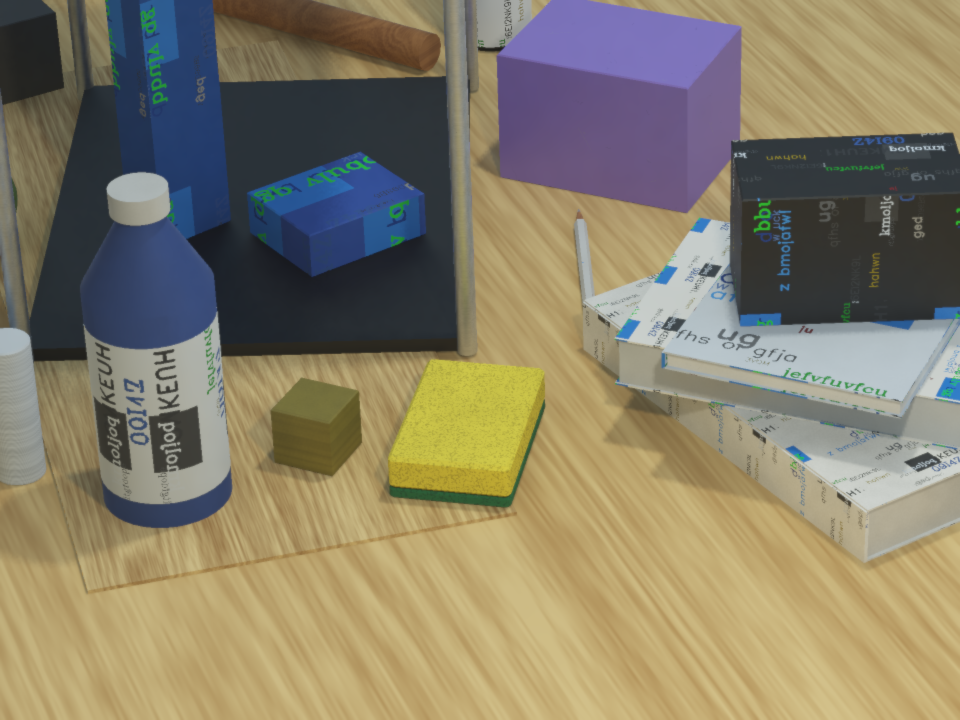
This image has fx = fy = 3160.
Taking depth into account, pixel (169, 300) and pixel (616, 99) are 0.41 meters apart.
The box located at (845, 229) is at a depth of 1.60 meters.
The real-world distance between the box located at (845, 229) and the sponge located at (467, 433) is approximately 0.22 meters.
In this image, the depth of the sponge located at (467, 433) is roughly 1.63 meters.
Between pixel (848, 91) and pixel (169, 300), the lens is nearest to pixel (169, 300).
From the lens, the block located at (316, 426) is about 1.64 meters away.
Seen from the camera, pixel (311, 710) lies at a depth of 1.49 meters.
